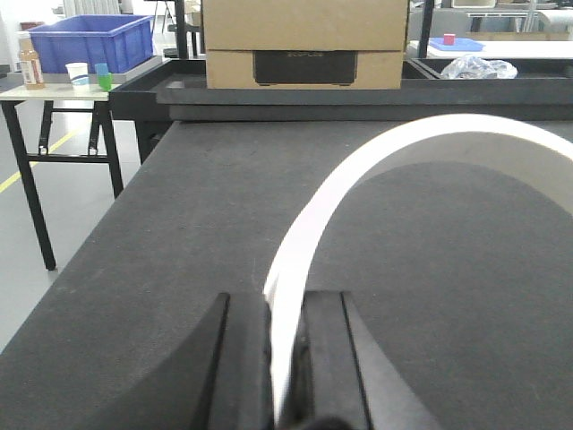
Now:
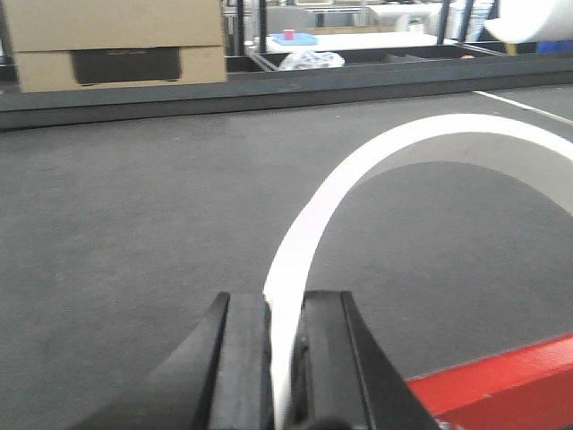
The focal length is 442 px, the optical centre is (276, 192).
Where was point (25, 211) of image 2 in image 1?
[215, 201]
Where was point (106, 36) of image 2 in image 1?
[290, 38]
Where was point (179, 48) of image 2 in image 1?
[357, 52]
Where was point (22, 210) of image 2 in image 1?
[213, 200]
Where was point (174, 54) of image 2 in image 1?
[351, 58]
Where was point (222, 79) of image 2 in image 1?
[396, 86]
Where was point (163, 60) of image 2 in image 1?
[339, 64]
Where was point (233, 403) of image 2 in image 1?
moved
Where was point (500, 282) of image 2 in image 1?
out of view
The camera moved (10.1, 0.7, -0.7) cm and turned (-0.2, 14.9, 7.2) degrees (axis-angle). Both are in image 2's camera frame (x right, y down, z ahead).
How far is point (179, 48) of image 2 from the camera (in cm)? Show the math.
Same point in image 1: (357, 52)
Lens distortion: small
With the camera's turn undone = (357, 52) rotated by (0.2, -14.9, -7.2) degrees = (223, 50)
Disparity in x = 223 - 179 = 44 px
Pixels from centre = 223 - 276 = -53 px
Depth = (focal length × move right - pixels from centre × move ahead) / disparity = (442 × 10.1 - (-53) × (-0.7)) / 44 = (4464.2 - 37.1) / 44 = 4427.1 / 44 = 100.6 cm
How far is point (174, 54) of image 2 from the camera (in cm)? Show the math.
Same point in image 1: (351, 58)
Lens distortion: small
With the camera's turn undone = (351, 58) rotated by (0.2, -14.9, -7.2) degrees = (218, 56)
Disparity in x = 218 - 174 = 44 px
Pixels from centre = 218 - 276 = -58 px
Depth = (focal length × move right - pixels from centre × move ahead) / disparity = (442 × 10.1 - (-58) × (-0.7)) / 44 = (4464.2 - 40.6) / 44 = 4423.6 / 44 = 100.5 cm
